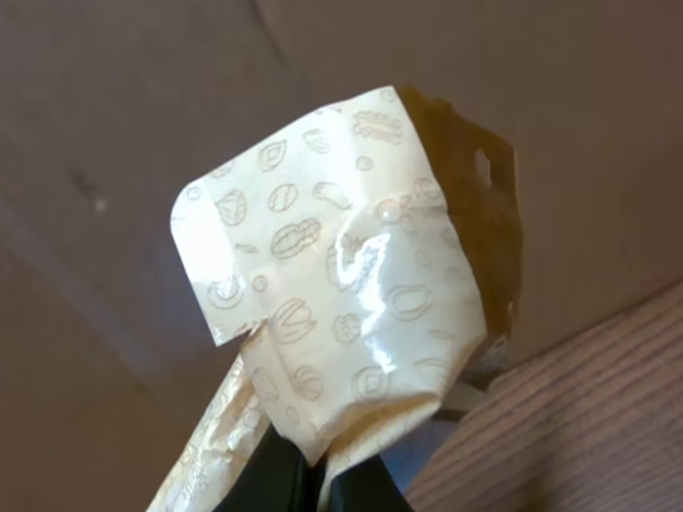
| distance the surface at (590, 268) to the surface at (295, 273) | 25.5 centimetres |
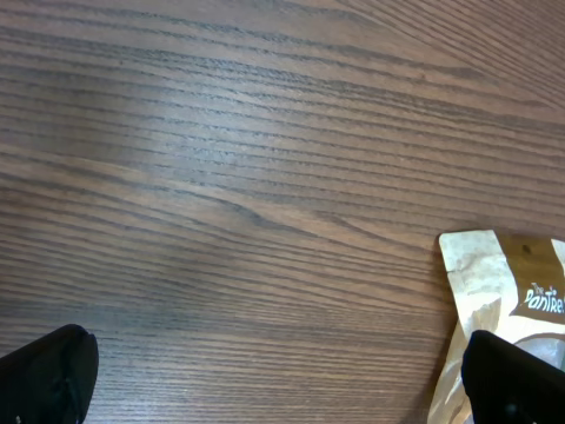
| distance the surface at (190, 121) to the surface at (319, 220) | 9.6 centimetres |
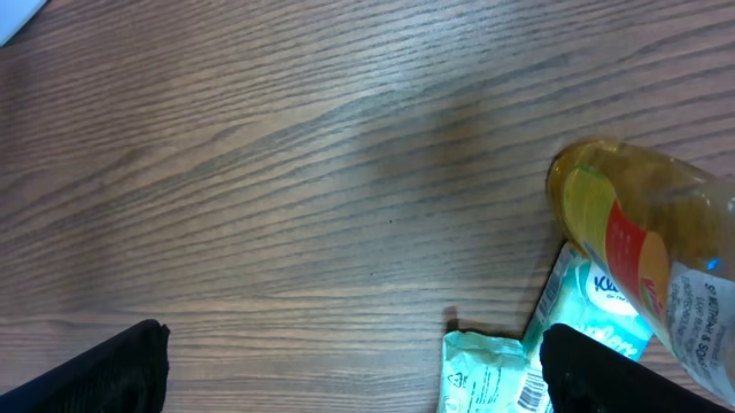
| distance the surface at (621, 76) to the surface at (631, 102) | 1.4 centimetres |
